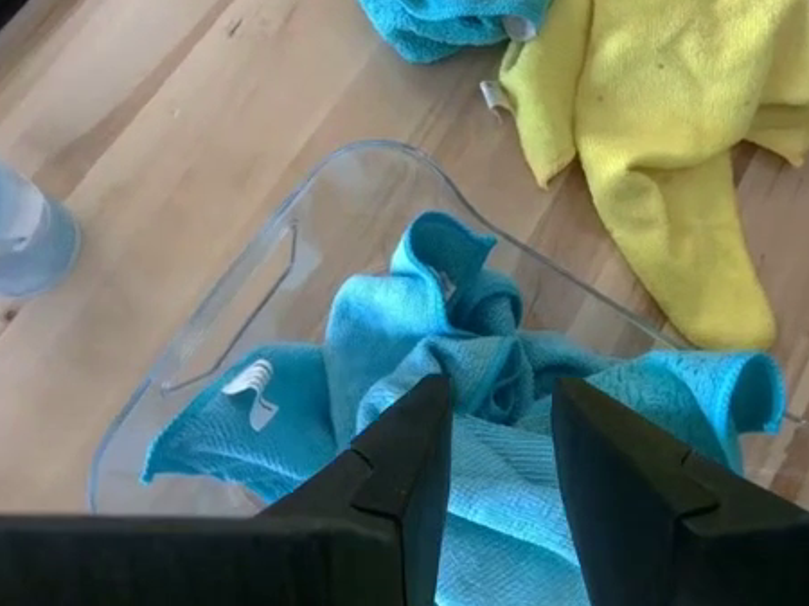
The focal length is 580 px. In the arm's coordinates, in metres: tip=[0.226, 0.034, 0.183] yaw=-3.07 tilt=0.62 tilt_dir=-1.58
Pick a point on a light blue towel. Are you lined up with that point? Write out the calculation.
Light blue towel: pixel (437, 13)
Going straight down, the gripper lands at: (467, 433)
Error right in the picture ≈ -0.012 m
Error up in the picture ≈ 0.202 m
Picture right, in the arm's axes = (cos(yaw), sin(yaw)) = (cos(-3.07), sin(-3.07)) = (-0.997, -0.072)
Picture up, in the arm's axes = (-sin(yaw), cos(yaw)) = (0.072, -0.997)
Move = error right × picture right + error up × picture up = -0.012 × (-0.997, -0.072) + 0.202 × (0.072, -0.997) = (0.027, -0.201) m
New position = tip + move = (0.226, 0.034) + (0.027, -0.201) = (0.253, -0.167) m
Distance to move = √(0.027² + (-0.201)²) = 0.203 m
Lined up (within 0.02 m)? 0.203 ≥ 0.02, so no
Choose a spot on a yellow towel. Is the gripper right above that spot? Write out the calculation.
Yellow towel: pixel (676, 65)
Going straight down, the gripper lands at: (467, 433)
Error right in the picture ≈ 0.119 m
Error up in the picture ≈ 0.197 m
Picture right, in the arm's axes = (cos(yaw), sin(yaw)) = (cos(-3.07), sin(-3.07)) = (-0.997, -0.072)
Picture up, in the arm's axes = (-sin(yaw), cos(yaw)) = (0.072, -0.997)
Move = error right × picture right + error up × picture up = 0.119 × (-0.997, -0.072) + 0.197 × (0.072, -0.997) = (-0.104, -0.205) m
New position = tip + move = (0.226, 0.034) + (-0.104, -0.205) = (0.122, -0.171) m
Distance to move = √((-0.104)² + (-0.205)²) = 0.230 m
Lined up (within 0.02 m)? 0.230 ≥ 0.02, so no
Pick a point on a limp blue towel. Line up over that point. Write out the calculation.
Limp blue towel: pixel (425, 319)
Going straight down, the gripper lands at: (467, 433)
Error right in the picture ≈ -0.016 m
Error up in the picture ≈ 0.045 m
Picture right, in the arm's axes = (cos(yaw), sin(yaw)) = (cos(-3.07), sin(-3.07)) = (-0.997, -0.072)
Picture up, in the arm's axes = (-sin(yaw), cos(yaw)) = (0.072, -0.997)
Move = error right × picture right + error up × picture up = -0.016 × (-0.997, -0.072) + 0.045 × (0.072, -0.997) = (0.019, -0.044) m
New position = tip + move = (0.226, 0.034) + (0.019, -0.044) = (0.245, -0.010) m
Distance to move = √(0.019² + (-0.044)²) = 0.048 m
Already lined up (within 0.02 m)? 0.048 ≥ 0.02, so no
